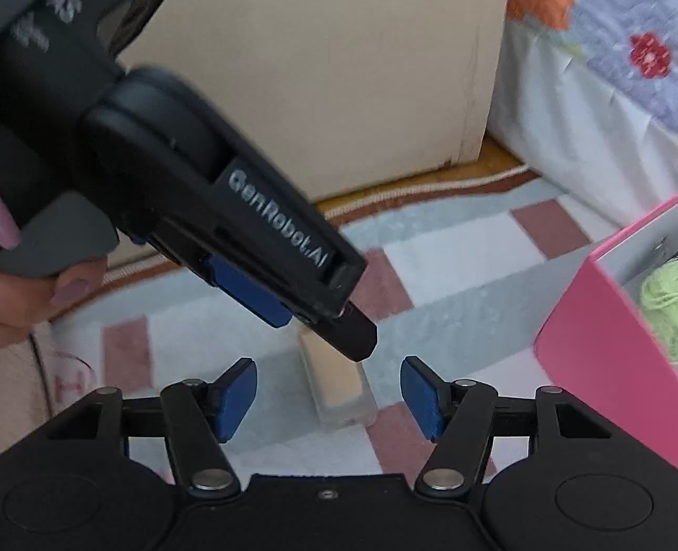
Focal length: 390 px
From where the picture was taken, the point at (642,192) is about 10 inches away.
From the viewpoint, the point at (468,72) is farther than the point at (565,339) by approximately 4 inches.
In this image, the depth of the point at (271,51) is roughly 10 inches.
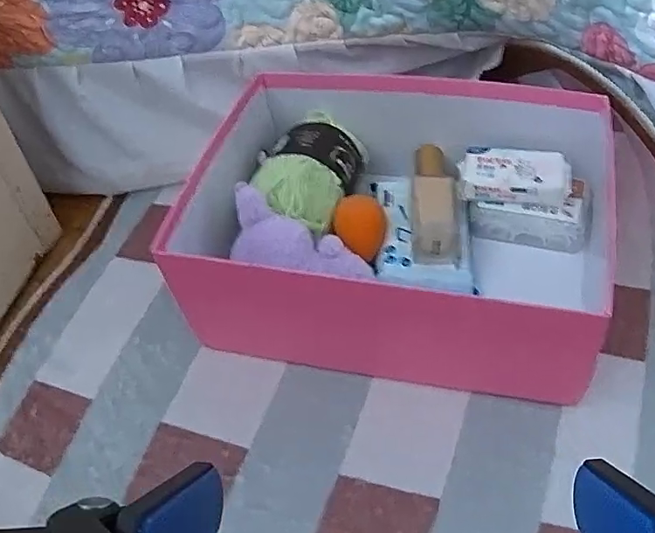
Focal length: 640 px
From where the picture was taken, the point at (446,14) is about 17 inches away.
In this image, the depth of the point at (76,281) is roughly 20 inches.
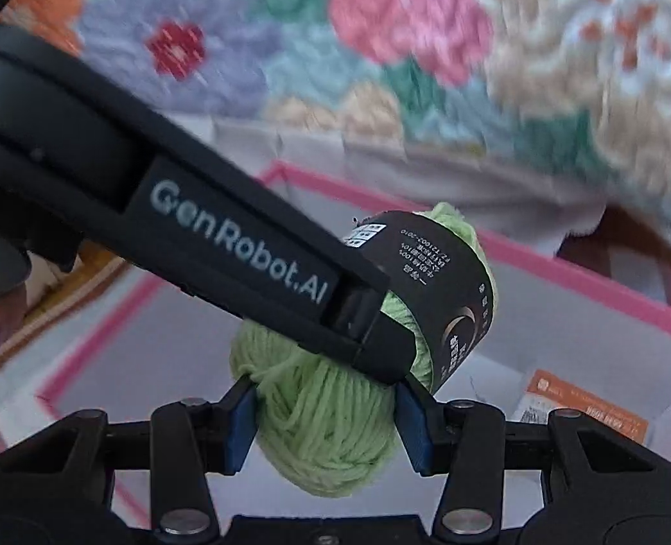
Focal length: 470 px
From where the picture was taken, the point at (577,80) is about 6 inches away.
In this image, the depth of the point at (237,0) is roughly 10 inches.
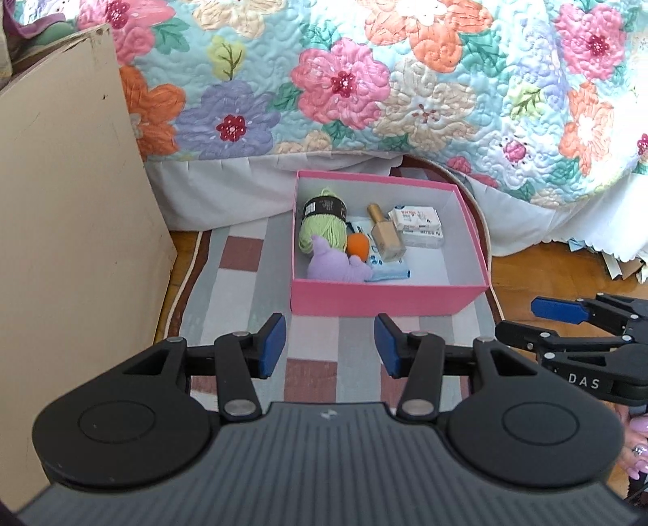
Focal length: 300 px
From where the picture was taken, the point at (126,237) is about 11 inches away.
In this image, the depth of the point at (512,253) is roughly 21 inches.
